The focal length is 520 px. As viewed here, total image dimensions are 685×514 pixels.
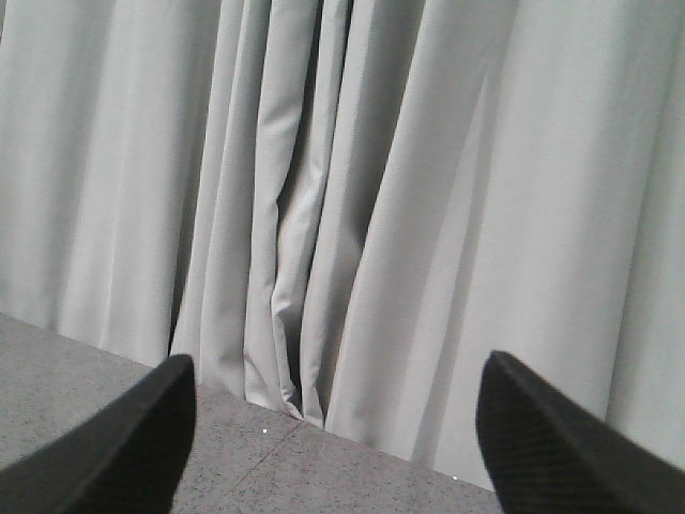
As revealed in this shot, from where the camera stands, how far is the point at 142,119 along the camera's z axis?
66.7cm

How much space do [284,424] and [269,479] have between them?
0.362 ft

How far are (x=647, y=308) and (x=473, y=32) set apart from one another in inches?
12.79

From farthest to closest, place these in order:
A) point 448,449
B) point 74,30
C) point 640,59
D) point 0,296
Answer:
point 0,296 → point 74,30 → point 448,449 → point 640,59

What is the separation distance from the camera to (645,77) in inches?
19.00

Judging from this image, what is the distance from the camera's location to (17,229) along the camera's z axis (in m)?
0.762

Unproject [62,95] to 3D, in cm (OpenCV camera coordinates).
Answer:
(-39.0, -20.5, 72.7)

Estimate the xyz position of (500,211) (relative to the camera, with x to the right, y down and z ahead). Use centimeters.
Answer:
(16.2, -3.5, 55.3)

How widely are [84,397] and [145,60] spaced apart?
0.409 m

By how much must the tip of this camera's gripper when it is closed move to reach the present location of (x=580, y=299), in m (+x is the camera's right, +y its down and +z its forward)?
(0.228, 0.021, 0.398)

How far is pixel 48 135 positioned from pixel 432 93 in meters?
0.537

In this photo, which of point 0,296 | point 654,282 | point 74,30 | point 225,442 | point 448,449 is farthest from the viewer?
point 0,296

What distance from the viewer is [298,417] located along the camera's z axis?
2.078 ft

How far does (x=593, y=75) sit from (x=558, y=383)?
11.77 inches

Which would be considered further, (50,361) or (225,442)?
(50,361)

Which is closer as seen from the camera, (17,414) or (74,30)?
(17,414)

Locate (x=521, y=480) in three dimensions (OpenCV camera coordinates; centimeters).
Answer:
(3.2, 4.3, 9.7)

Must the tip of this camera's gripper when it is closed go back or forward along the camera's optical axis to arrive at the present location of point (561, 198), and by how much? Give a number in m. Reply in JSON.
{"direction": "forward", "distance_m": 0.397}

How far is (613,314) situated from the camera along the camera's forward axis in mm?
517

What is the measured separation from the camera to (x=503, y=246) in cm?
55.5

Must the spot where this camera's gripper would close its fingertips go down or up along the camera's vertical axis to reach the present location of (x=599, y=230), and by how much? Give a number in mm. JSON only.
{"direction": "up", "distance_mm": 46}

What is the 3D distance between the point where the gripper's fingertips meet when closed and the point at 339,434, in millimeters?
534

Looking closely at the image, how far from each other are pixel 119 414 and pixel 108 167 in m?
0.734

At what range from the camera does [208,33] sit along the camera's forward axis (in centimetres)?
66.7

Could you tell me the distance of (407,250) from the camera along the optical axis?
0.581 metres

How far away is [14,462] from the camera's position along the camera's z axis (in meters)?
0.463

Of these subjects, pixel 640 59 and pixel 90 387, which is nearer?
pixel 640 59
